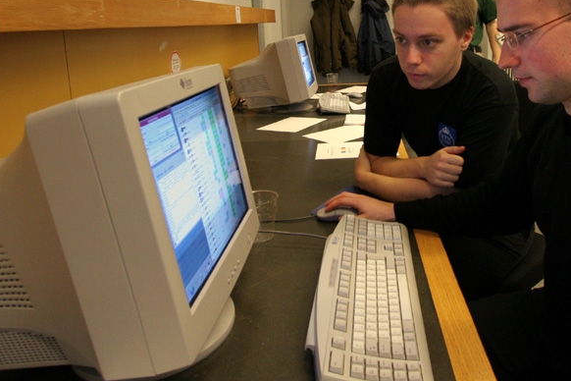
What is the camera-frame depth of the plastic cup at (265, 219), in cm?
119.6
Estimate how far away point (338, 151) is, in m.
1.84
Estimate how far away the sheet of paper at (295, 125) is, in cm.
237.7
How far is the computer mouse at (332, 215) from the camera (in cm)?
117.9
